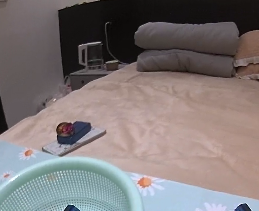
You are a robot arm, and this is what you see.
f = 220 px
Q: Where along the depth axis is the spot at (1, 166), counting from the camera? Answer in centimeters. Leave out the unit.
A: 43.2
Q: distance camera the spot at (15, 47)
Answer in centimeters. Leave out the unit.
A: 167.8
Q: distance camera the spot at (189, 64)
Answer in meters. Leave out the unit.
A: 1.253
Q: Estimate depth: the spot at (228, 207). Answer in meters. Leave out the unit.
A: 0.268
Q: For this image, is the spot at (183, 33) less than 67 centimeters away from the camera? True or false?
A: false
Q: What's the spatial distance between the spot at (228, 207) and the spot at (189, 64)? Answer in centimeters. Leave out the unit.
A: 108.5
